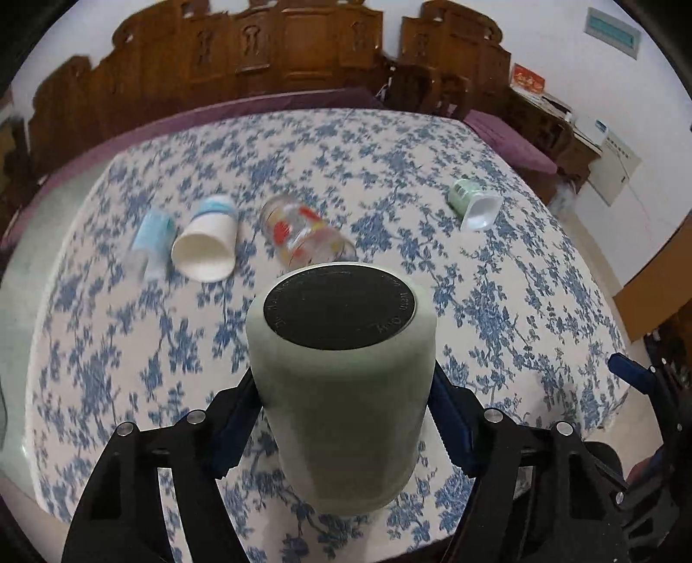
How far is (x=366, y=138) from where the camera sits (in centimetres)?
46.9

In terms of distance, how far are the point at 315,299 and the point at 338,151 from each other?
423 millimetres

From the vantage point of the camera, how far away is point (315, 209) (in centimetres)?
33.8

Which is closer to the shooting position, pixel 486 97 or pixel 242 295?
pixel 242 295

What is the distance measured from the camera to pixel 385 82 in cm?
86.3

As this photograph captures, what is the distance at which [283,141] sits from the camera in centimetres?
43.9

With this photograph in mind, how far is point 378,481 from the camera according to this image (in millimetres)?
105

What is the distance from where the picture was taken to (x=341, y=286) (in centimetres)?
10.1

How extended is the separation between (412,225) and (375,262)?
8.8 cm

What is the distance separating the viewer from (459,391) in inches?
3.42

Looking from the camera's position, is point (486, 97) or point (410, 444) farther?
point (486, 97)

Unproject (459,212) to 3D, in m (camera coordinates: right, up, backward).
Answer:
(0.165, 0.119, -0.347)

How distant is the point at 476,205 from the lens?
0.32m

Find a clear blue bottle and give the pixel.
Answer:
(149,242)

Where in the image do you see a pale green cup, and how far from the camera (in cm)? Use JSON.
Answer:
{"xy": [341, 389], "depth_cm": 7.3}

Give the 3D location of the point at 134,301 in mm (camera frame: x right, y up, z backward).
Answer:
(-252, -8, -243)

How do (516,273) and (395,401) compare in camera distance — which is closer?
(395,401)

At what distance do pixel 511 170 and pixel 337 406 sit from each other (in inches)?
26.19

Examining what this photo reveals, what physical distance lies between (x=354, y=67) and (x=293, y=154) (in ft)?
3.14
